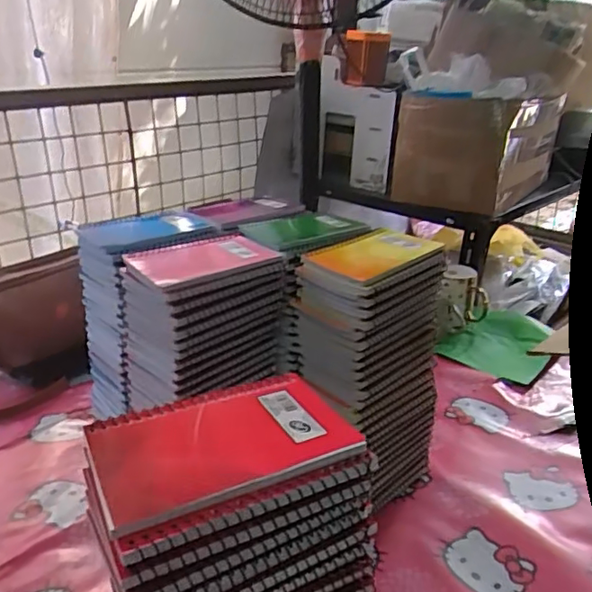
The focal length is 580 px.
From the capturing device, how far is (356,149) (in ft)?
4.141

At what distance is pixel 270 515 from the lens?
10.90 inches

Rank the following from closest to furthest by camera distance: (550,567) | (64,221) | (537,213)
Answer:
1. (550,567)
2. (64,221)
3. (537,213)

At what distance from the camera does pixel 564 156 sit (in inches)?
54.11

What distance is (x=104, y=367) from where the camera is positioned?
654 mm

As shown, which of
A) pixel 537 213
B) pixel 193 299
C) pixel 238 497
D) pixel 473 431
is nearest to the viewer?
pixel 238 497

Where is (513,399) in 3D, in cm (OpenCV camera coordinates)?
(30.9, 14.7, 82.4)

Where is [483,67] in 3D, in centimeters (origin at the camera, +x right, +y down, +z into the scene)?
(34.2, -41.6, 105.5)

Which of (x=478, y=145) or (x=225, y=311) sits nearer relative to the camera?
(x=225, y=311)

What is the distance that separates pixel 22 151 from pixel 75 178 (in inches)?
4.03

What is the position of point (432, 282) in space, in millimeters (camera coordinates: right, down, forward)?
(138, -14, 584)

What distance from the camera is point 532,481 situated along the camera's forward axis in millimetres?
681

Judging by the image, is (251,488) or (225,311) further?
(225,311)

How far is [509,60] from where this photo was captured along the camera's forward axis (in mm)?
1157

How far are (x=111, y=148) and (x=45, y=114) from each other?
135 millimetres

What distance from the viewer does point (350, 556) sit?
12.54 inches

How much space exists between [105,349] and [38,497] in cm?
18.5

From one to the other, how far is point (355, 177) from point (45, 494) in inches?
35.23

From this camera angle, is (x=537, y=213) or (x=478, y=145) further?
(x=537, y=213)

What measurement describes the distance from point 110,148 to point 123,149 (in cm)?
2.7

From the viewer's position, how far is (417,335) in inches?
23.62

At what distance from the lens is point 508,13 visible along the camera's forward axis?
1.146m

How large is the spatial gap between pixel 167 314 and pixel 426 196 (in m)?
0.805
